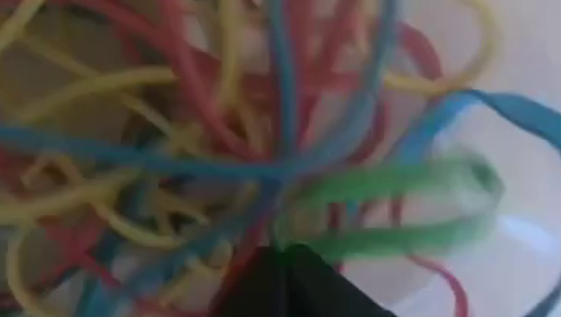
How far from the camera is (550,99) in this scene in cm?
13.4

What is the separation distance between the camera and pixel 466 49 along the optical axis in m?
0.120

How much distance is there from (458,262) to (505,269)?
0.68 inches

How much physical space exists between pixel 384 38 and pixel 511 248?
7.2 centimetres

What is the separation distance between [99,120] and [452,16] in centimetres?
7.8

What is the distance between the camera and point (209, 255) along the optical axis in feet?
0.346

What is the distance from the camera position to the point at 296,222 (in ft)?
0.367

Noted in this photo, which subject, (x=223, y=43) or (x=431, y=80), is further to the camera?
(x=431, y=80)

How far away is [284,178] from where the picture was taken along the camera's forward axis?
107 millimetres

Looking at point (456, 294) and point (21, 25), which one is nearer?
point (21, 25)

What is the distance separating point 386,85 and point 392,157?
0.016 m

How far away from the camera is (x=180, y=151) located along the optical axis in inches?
3.92

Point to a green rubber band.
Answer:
[394, 212]

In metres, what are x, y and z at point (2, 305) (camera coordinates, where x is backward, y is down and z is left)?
(-0.095, 0.030, 0.056)

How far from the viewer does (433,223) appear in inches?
5.11

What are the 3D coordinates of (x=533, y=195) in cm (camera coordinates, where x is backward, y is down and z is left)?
(-14.2, 1.0, -6.6)

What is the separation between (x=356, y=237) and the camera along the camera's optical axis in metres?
0.121

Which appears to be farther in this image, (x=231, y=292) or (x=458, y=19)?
(x=458, y=19)
